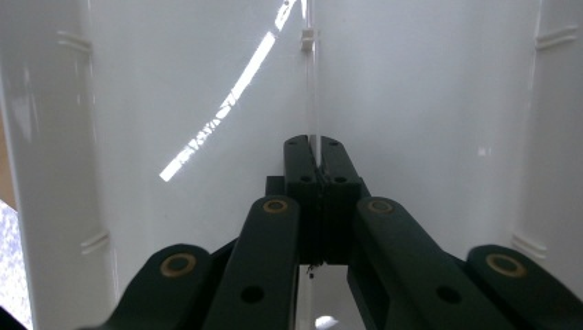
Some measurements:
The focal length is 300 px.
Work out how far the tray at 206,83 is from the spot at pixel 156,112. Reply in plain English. The distance of the tray at 206,83 from the spot at pixel 156,112 is about 31 millimetres.
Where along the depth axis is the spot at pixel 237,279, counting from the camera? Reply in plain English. Seen from the camera, the spot at pixel 237,279 lies at a depth of 56 millimetres.
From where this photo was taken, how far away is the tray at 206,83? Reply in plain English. Seen from the camera, the tray at 206,83 lies at a depth of 147 millimetres.
